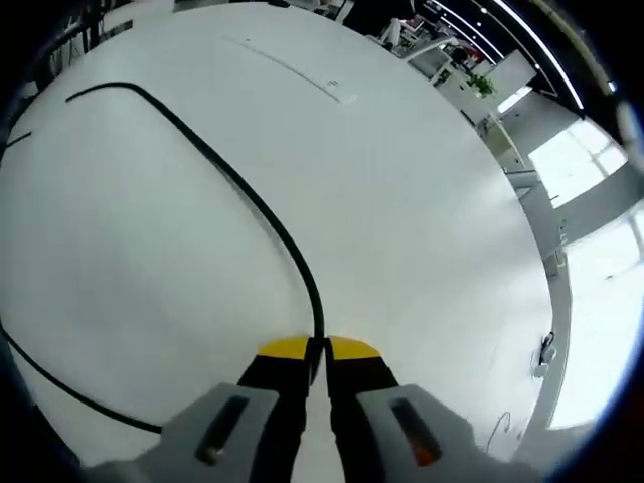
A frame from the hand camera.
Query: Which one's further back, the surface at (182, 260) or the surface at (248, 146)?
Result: My answer is the surface at (248, 146).
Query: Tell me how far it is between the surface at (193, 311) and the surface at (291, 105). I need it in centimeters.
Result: Estimated: 21.4 centimetres.
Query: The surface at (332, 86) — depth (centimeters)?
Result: 23.7 centimetres.
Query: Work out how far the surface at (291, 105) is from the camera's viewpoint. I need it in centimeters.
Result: The surface at (291, 105) sits about 19.2 centimetres away.
